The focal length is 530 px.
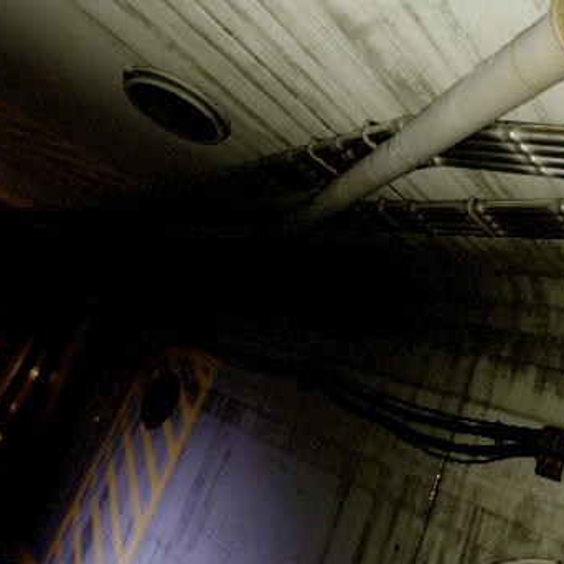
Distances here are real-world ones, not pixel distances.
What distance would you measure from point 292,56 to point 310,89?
0.28 meters

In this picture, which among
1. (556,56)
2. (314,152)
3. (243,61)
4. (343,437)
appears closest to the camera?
(556,56)

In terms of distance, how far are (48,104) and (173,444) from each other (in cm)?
466

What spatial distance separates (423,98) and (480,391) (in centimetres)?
305

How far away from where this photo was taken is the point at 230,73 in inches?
135

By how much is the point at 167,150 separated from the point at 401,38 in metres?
3.33

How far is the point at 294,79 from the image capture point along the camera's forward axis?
3169 mm

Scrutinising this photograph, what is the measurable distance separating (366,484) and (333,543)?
63 cm

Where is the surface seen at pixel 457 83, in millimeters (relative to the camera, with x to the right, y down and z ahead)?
(840, -948, 2353)

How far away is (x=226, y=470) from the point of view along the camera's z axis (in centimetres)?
682

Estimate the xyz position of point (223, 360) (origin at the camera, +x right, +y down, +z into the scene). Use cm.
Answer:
(-74, 108, 778)

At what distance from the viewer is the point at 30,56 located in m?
4.57

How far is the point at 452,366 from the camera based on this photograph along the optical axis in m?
5.07

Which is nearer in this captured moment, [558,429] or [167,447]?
[558,429]

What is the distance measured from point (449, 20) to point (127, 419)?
8.15 m

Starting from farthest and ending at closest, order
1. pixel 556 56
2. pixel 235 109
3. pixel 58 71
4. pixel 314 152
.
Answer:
pixel 58 71
pixel 235 109
pixel 314 152
pixel 556 56

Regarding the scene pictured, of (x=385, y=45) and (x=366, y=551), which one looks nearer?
(x=385, y=45)

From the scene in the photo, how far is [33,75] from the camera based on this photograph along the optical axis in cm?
492

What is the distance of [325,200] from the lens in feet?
13.5

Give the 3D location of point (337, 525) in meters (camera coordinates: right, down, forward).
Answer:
(0.59, 2.38, 5.32)

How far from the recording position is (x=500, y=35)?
2111 millimetres

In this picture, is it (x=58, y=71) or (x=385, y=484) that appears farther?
(x=385, y=484)

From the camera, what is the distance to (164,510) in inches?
290
